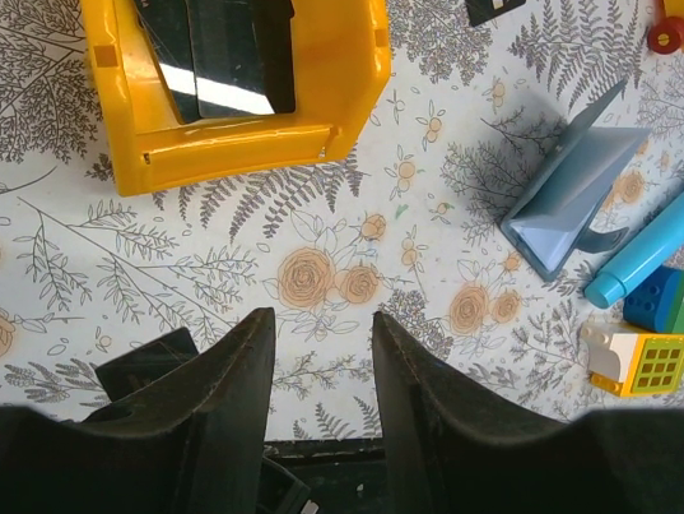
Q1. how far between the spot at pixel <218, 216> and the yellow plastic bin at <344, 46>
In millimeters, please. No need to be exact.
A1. ~114mm.

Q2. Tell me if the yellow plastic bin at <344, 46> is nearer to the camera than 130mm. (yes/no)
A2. No.

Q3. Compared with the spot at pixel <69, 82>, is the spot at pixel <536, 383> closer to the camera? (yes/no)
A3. No.

